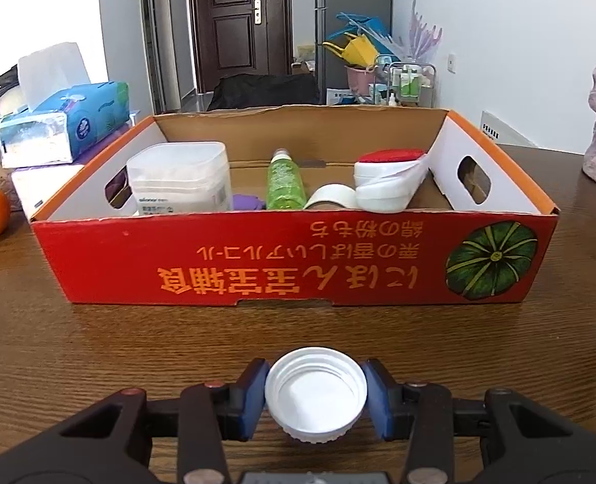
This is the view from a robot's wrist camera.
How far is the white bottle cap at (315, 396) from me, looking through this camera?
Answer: Roughly 0.133 m.
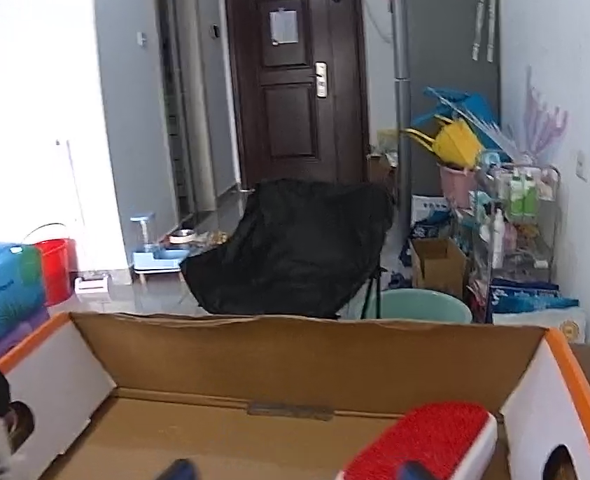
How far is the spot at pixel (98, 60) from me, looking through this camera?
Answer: Roughly 2.385 m.
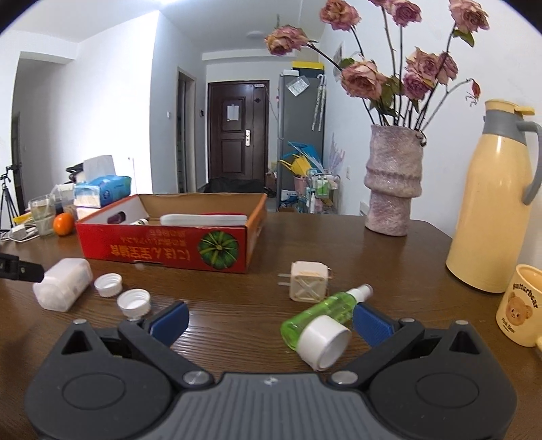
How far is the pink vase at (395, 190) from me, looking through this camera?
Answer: Roughly 0.469 m.
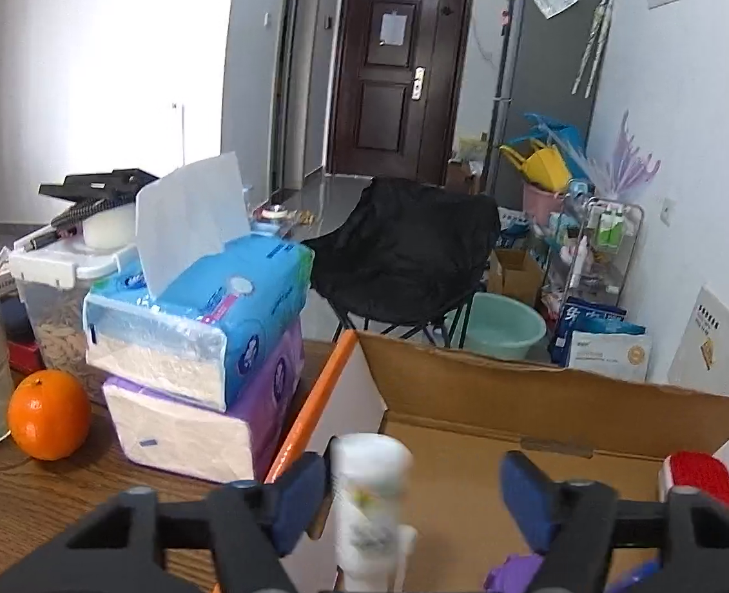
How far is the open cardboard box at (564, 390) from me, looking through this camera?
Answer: Roughly 0.306 m.
